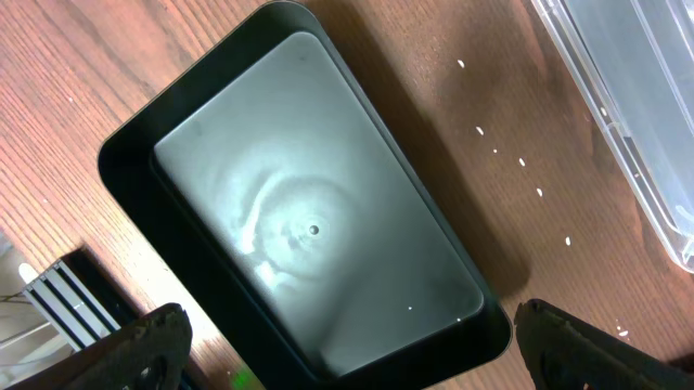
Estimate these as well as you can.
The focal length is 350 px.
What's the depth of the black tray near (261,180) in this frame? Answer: Roughly 27.0 cm.
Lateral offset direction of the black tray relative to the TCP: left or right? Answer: Left.
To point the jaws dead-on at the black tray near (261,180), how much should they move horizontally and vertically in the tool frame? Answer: 6.7 cm to the left, 3.6 cm down.
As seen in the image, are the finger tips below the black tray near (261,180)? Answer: Yes.
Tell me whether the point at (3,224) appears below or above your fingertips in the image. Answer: Above.
